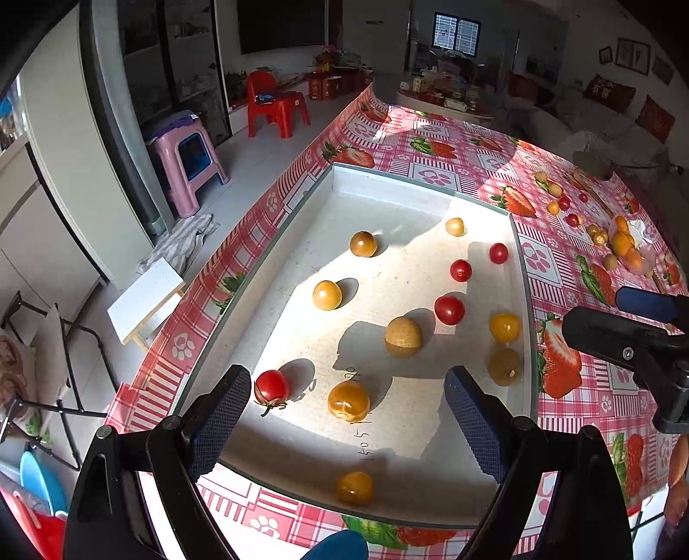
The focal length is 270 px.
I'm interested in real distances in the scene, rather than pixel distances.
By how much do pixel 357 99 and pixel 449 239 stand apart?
0.365 meters

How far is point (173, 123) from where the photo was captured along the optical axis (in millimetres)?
845

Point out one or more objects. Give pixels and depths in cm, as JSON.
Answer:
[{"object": "tan round fruit", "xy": [403, 337], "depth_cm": 16.2}, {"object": "red tomato", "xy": [449, 309], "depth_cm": 18.3}, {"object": "brown fruit", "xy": [504, 366], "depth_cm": 15.6}, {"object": "stemmed cherry tomato", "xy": [271, 386], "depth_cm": 14.4}, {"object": "amber fruit", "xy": [348, 402], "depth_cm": 13.8}]

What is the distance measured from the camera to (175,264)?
0.951 meters

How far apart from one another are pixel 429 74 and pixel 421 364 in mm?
2243

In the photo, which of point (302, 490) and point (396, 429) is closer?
point (302, 490)

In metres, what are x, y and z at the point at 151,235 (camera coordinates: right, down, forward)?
(-0.962, -0.291, 1.027)

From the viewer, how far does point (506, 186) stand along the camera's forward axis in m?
0.342

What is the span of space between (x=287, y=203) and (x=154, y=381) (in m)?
0.200

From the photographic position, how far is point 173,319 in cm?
13.7

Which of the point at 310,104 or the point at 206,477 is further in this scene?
the point at 310,104

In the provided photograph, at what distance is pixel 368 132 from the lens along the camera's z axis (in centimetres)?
41.8

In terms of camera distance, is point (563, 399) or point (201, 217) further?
point (201, 217)

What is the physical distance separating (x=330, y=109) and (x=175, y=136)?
1.823 meters

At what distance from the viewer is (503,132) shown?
201.6 cm

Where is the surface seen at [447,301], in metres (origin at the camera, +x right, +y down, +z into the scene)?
(0.074, 0.005, 0.185)

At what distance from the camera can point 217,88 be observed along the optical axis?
1.282 m

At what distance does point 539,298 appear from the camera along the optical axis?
218 millimetres
